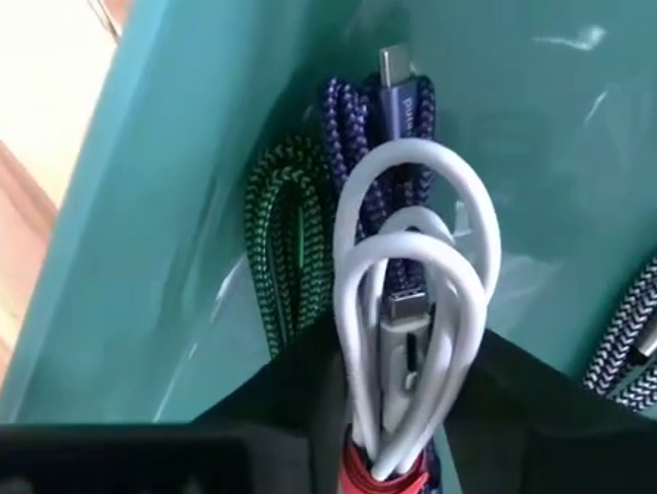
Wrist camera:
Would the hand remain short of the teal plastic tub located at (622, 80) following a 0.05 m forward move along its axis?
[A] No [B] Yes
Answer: [A]
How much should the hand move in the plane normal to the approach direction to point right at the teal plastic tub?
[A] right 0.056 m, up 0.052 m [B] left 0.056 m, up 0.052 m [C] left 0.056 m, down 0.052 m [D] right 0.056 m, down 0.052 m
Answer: [A]
